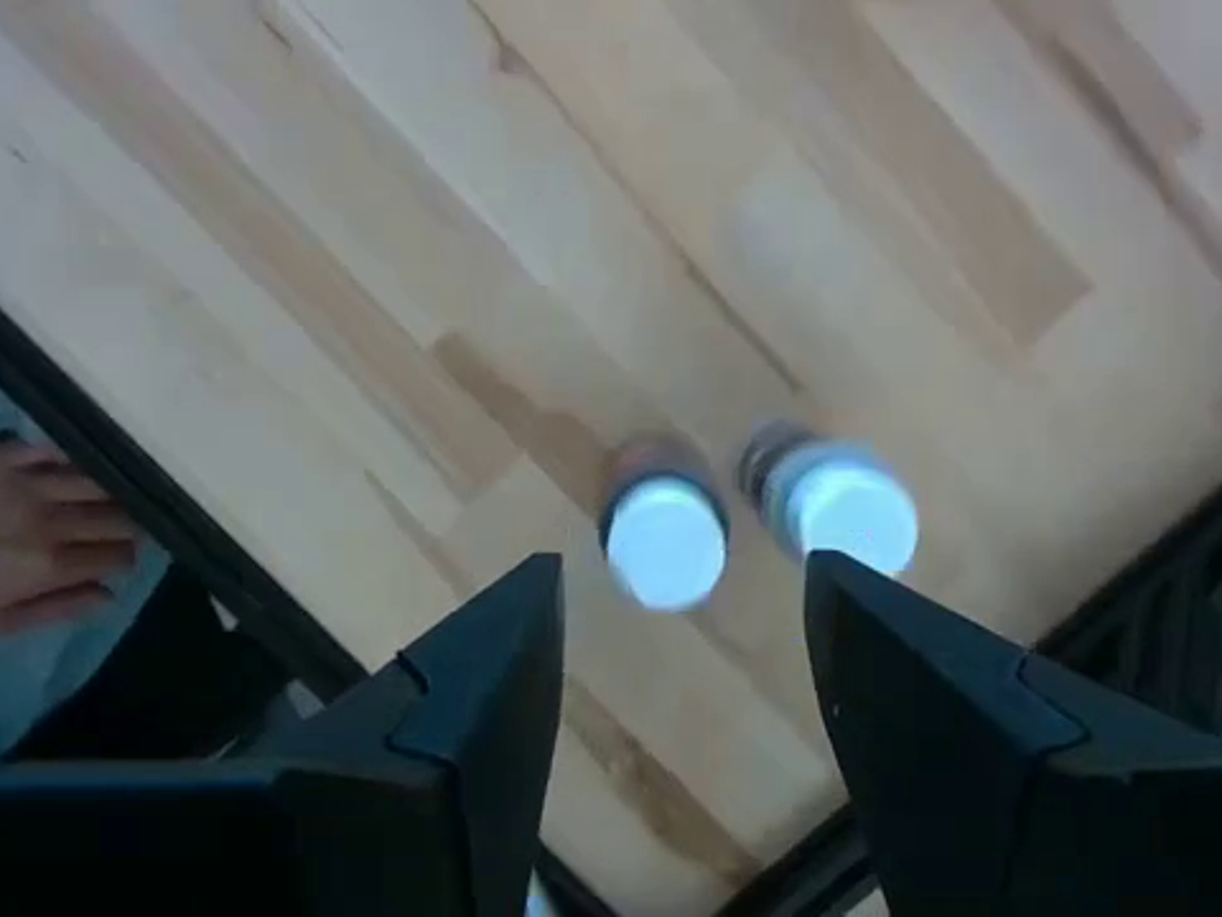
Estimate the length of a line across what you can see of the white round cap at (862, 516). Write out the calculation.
Physical span ≈ 3.0 cm
Edge pixels: (790, 498), (918, 530)
Span in the image = sqrt((918 - 790)^2 + (530 - 498)^2) = 132 px
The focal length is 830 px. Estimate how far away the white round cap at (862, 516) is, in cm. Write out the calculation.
Distance from the camera = focal length * physical span / span in the image = 830 * 3.0 / 132 = 18.9 cm
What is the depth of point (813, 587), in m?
0.10
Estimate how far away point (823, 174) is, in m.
0.27
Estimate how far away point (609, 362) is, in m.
0.28
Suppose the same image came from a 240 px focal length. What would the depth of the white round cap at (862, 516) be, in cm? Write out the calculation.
Distance from the camera = focal length * physical span / span in the image = 240 * 3.0 / 132 = 5.5 cm
